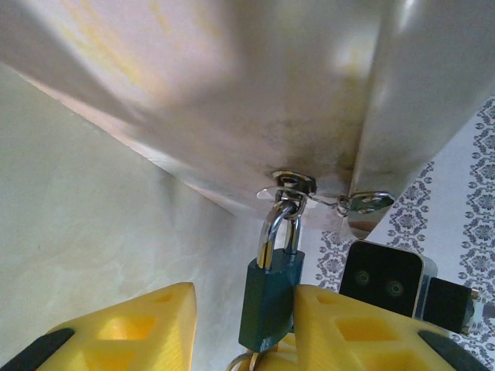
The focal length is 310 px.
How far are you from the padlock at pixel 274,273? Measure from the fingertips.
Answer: 0.013 m
